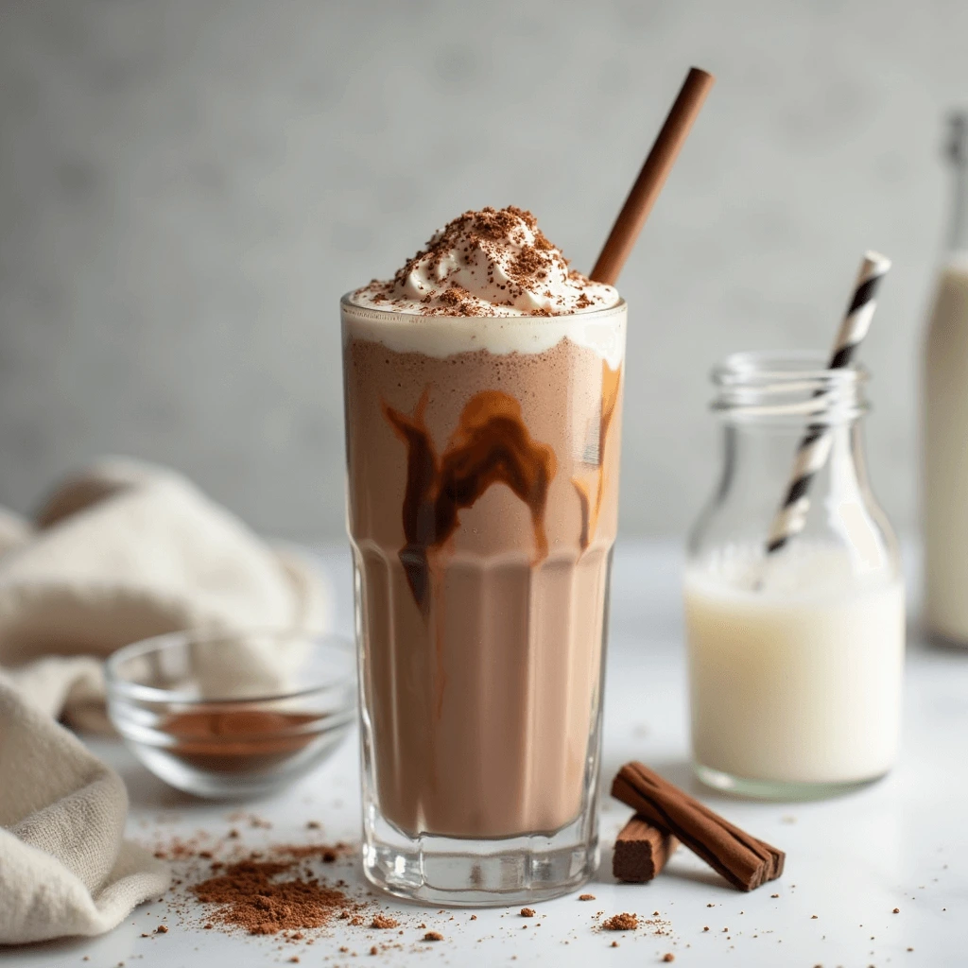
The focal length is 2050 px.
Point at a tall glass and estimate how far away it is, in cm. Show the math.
Pixel: (481, 592)
Edge pixels: (476, 901), (486, 320)
Size in pixels = √((486 − 476)² + (901 − 320)²) = 581 px
Physical size ≈ 15.2 cm
Distance = focal length × physical size / size in pixels = 2050 × 15.2 / 581 = 53.6 cm
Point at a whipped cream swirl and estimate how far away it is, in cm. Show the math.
Pixel: (489, 272)
Edge pixels: (354, 293), (614, 289)
Size in pixels = √((614 − 354)² + (293 − 289)²) = 260 px
Physical size ≈ 6.8 cm
Distance = focal length × physical size / size in pixels = 2050 × 6.8 / 260 = 53.6 cm
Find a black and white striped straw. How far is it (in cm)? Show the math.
Pixel: (821, 432)
Edge pixels: (772, 554), (880, 254)
Size in pixels = √((880 − 772)² + (554 − 254)²) = 319 px
Physical size ≈ 9.5 cm
Distance = focal length × physical size / size in pixels = 2050 × 9.5 / 319 = 61.1 cm
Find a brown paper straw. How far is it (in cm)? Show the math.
Pixel: (652, 175)
Edge pixels: (600, 282), (702, 71)
Size in pixels = √((702 − 600)² + (282 − 71)²) = 234 px
Physical size ≈ 6.3 cm
Distance = focal length × physical size / size in pixels = 2050 × 6.3 / 234 = 55.2 cm
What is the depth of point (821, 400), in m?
0.616
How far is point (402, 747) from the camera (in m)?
0.546
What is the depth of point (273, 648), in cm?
68.6
